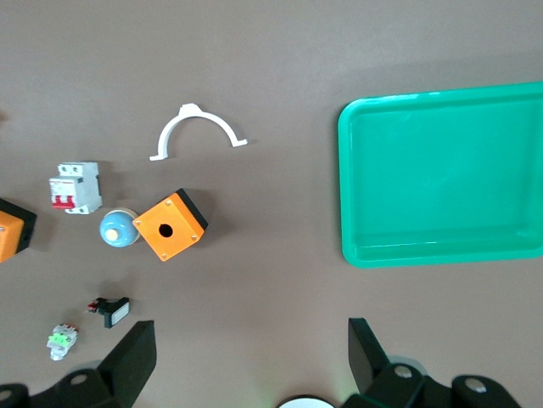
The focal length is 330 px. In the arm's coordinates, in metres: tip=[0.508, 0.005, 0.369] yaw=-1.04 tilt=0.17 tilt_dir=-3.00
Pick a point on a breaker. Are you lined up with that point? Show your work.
Breaker: pixel (74, 189)
Spot straight below the gripper: (279, 178)
Error right in the picture ~ -0.295 m
Error up in the picture ~ -0.002 m
Picture right, in the arm's axes = (cos(yaw), sin(yaw)) = (cos(-1.04), sin(-1.04)) = (0.506, -0.862)
Picture up, in the arm's axes = (-sin(yaw), cos(yaw)) = (0.862, 0.506)
Move = error right * picture right + error up * picture up = -0.295 * (0.506, -0.862) + (-0.002) * (0.862, 0.506) = (-0.151, 0.253) m
Goal = tip + move = (0.508, 0.005) + (-0.151, 0.253) = (0.357, 0.258) m
Length of the move = sqrt((-0.151)**2 + 0.253**2) = 0.295 m
Lined up (within 0.02 m)? 0.295 >= 0.02, so no
